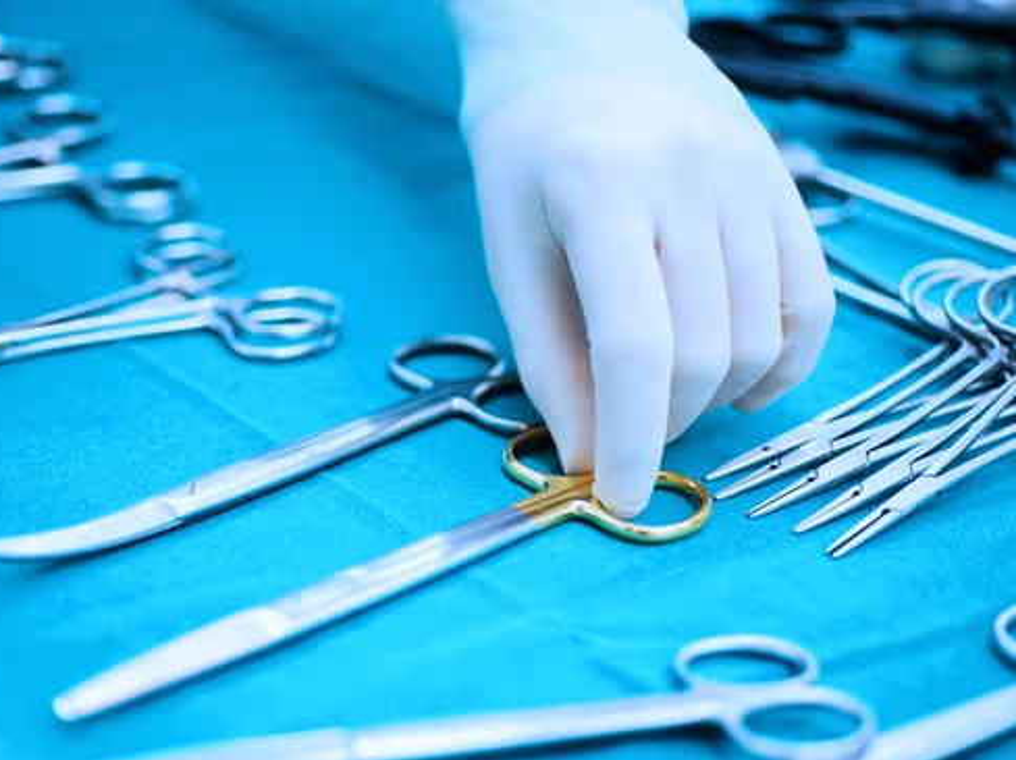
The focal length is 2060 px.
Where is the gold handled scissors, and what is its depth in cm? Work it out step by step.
Location: (379, 584)
Edges: (55, 702), (690, 478)
Apparent span = √((690 − 55)² + (702 − 478)²) = 673 px
Physical span ≈ 16.3 cm
Depth = focal length × physical span / apparent span = 2060 × 16.3 / 673 = 49.9 cm
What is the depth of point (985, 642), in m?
0.511
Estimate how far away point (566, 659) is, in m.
0.498
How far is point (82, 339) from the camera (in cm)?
61.6
